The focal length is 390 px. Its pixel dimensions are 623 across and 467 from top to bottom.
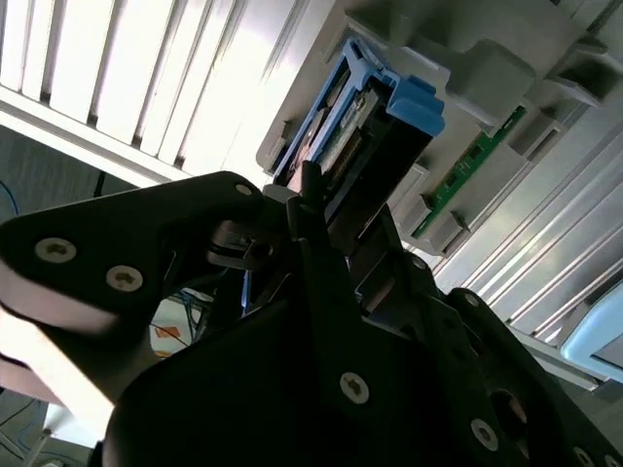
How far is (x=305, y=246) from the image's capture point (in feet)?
0.32

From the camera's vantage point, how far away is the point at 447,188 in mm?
330

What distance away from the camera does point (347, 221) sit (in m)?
0.14

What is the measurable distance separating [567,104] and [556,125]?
1.13 inches

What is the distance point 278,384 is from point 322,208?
63 mm

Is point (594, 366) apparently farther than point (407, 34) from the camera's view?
Yes

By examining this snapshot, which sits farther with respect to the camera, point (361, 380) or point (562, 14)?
point (562, 14)

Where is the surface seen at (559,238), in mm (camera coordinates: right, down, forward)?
(248, 8, 380)

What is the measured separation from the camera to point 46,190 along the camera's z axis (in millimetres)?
1290

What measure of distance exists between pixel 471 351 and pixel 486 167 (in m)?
0.28

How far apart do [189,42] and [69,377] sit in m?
0.29

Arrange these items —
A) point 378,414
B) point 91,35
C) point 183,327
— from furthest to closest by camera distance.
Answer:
point 183,327 → point 91,35 → point 378,414

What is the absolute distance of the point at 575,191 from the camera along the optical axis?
352mm

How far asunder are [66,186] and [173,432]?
1.47 m

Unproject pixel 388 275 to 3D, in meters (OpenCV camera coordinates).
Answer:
(0.025, 0.014, 0.125)

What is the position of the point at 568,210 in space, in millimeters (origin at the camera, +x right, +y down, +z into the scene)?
(246, -20, 363)

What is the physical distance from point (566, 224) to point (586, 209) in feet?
0.07

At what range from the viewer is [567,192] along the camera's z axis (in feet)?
1.16

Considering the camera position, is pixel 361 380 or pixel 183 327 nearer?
pixel 361 380

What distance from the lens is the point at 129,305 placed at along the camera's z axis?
0.216 feet

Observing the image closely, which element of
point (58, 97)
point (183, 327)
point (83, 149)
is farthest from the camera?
point (183, 327)

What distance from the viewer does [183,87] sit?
31.5 centimetres

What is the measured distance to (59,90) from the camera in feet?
1.05
